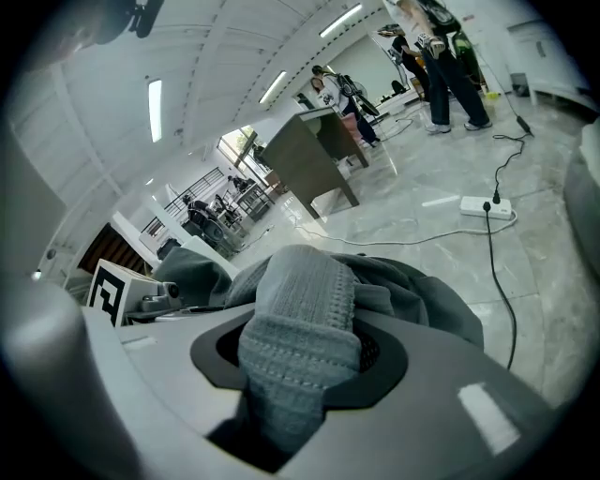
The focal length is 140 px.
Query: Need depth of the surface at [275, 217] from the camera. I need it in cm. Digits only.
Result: 252
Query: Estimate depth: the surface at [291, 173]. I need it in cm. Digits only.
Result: 103
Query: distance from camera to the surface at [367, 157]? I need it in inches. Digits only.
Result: 61
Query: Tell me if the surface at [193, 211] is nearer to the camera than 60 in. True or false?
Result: False
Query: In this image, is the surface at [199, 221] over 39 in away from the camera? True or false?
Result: True
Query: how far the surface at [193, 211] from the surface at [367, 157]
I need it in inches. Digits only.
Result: 115
